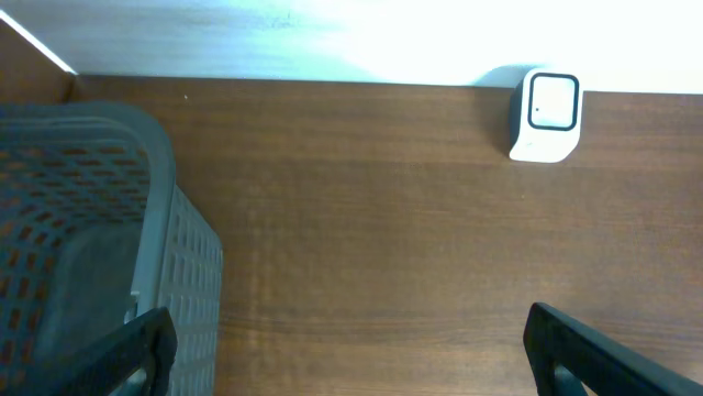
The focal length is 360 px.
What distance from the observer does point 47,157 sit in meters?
0.34

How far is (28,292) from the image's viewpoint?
0.46 m

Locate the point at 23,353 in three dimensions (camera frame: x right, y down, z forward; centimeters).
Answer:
(-41.9, 19.5, 45.0)

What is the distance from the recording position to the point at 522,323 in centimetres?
50.7

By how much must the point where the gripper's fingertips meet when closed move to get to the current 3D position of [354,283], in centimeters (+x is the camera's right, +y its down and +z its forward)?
(0.2, 8.9, 43.0)

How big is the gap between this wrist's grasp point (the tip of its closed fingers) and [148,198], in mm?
234

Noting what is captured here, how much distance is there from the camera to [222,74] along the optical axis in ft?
2.08

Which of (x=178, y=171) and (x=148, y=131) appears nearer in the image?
(x=148, y=131)

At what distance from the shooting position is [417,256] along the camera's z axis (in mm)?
538

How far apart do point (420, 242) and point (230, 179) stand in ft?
1.05

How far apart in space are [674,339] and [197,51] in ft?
2.76

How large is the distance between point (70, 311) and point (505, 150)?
0.70m

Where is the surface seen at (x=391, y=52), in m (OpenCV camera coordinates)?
(0.060, -0.233, 0.564)

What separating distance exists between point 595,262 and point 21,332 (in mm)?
795

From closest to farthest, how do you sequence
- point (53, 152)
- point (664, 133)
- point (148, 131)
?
point (148, 131), point (53, 152), point (664, 133)

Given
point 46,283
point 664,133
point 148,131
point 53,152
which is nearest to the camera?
point 148,131

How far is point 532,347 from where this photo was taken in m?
0.09

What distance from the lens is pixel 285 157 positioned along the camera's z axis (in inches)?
23.23

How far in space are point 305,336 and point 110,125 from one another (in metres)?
0.36

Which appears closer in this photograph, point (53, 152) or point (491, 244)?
point (53, 152)

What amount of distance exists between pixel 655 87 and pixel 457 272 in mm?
488

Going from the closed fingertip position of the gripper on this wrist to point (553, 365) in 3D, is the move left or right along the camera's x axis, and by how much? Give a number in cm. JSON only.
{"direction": "right", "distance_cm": 4.6}

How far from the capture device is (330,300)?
0.52 m

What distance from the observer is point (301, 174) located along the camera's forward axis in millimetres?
581

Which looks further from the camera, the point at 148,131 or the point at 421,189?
the point at 421,189

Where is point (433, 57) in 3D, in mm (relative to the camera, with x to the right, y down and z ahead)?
(129, -229, 573)

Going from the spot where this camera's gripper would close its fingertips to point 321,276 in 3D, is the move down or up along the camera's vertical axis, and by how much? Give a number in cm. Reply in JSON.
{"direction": "down", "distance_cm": 8.0}
